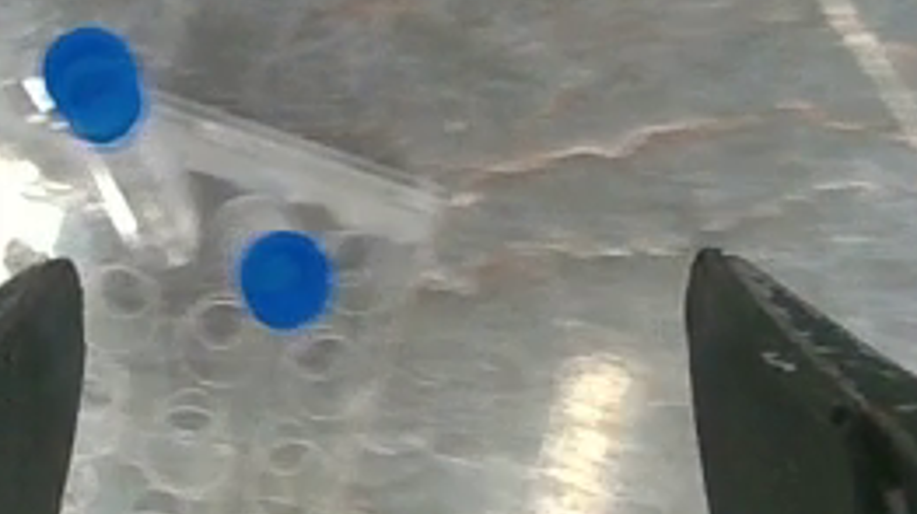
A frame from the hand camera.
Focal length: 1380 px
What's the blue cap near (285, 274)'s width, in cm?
1.2 centimetres

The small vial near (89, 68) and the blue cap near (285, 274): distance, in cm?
3.6 centimetres

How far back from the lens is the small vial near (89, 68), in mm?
174 millimetres

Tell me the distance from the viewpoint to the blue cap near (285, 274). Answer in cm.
17.8 centimetres

